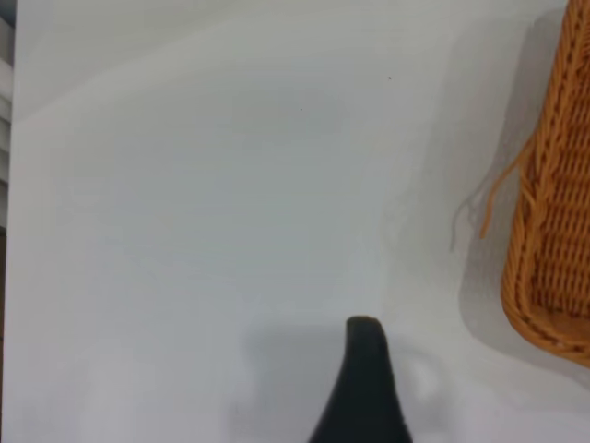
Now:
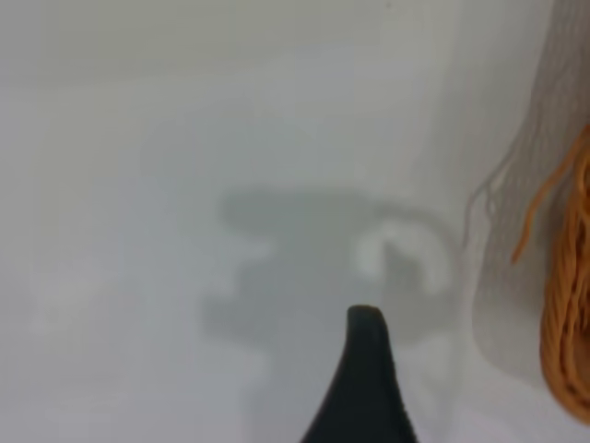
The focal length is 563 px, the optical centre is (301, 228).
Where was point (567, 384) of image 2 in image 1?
[522, 315]
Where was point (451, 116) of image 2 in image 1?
[439, 151]
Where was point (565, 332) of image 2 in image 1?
[519, 279]
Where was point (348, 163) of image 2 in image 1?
[360, 185]
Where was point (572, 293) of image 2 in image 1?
[523, 251]
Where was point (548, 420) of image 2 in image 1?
[527, 387]
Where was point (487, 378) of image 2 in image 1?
[474, 352]
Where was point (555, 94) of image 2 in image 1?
[518, 134]
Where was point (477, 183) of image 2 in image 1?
[461, 199]
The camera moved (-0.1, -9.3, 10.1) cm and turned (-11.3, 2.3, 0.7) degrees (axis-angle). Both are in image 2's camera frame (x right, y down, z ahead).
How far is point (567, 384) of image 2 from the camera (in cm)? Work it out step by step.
In image 1: (522, 315)
Lens distortion: small
Without the rotation = (522, 315) rotated by (11.3, -2.3, -0.7) degrees = (494, 200)
Shift in y = 200 - 384 = -184 px
Pixels from centre = 200 - 228 = -28 px
Depth = (focal length · move down - pixels from centre · move ahead) / shift = (563 · (-9.3) - (-28) · 10.1) / (-184) = (-5235.9 - (-282.8)) / (-184) = -4953.1 / (-184) = 26.9 cm
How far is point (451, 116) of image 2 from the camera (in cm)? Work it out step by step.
In image 1: (439, 151)
Lens distortion: small
Without the rotation = (439, 151) rotated by (11.3, -2.3, -0.7) degrees = (420, 33)
Shift in y = 33 - 116 = -83 px
Pixels from centre = 33 - 228 = -195 px
Depth = (focal length · move down - pixels from centre · move ahead) / shift = (563 · (-9.3) - (-195) · 10.1) / (-83) = (-5235.9 - (-1969.5)) / (-83) = -3266.4 / (-83) = 39.4 cm
